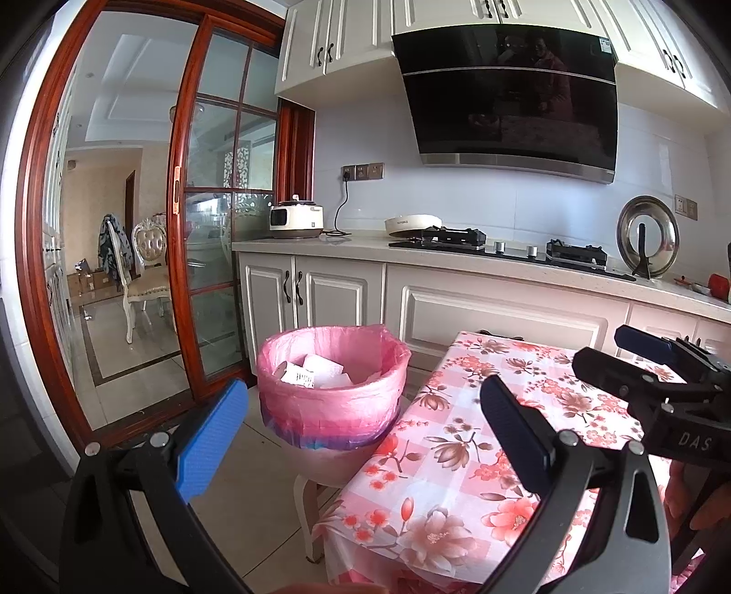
The distance from the camera to pixel (128, 225) is 3.462 metres.
The camera depth at pixel (524, 422) is 0.076 metres.
Of pixel (314, 368) and pixel (225, 241), the one in front from the camera's view is pixel (314, 368).
The camera sees pixel (572, 348) at a depth of 0.607 metres.
